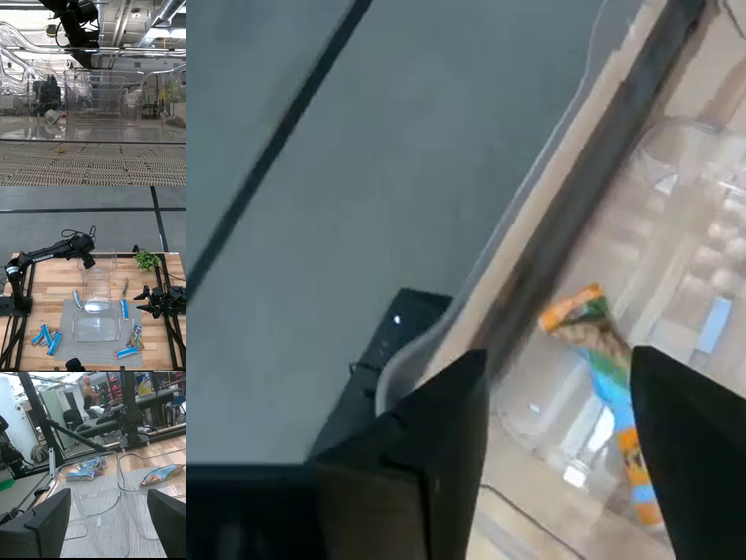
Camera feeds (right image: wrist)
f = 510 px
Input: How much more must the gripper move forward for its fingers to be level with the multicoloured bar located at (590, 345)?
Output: 14.4 centimetres
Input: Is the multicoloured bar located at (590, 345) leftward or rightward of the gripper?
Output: right
